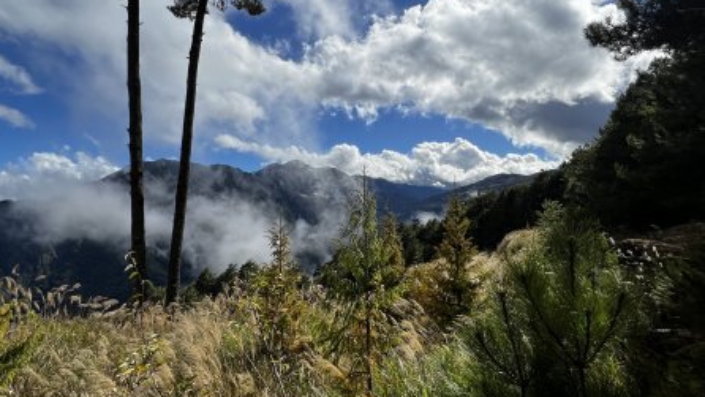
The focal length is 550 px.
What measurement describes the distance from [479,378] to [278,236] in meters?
3.28

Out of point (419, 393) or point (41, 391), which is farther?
point (41, 391)

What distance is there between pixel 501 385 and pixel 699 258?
4.62 ft

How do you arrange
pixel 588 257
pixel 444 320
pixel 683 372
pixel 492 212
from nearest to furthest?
pixel 683 372 → pixel 588 257 → pixel 444 320 → pixel 492 212

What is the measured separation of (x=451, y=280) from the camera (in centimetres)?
920

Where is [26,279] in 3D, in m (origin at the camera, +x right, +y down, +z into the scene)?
(-4.47, 1.11, 7.31)

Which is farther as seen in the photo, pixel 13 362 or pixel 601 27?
pixel 601 27

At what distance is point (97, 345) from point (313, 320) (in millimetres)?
2789

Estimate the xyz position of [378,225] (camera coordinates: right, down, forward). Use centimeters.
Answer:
(22, 24, 488)

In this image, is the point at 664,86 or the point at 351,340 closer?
the point at 351,340

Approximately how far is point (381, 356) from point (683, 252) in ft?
8.02

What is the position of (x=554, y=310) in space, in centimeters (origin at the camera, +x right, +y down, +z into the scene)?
(83, 47, 235)

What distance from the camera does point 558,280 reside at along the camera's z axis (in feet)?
7.93

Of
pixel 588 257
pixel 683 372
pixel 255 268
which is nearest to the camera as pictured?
pixel 683 372

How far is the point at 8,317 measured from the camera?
486 cm

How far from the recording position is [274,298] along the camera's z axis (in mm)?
5134

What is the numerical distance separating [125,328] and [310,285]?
2.61 m

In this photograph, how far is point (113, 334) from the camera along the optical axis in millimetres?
7131

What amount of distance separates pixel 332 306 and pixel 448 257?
2.96 meters

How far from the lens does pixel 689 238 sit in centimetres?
380

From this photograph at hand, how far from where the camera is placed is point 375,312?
4728 mm

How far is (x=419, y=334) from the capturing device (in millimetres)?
6374

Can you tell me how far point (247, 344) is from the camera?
6319 millimetres
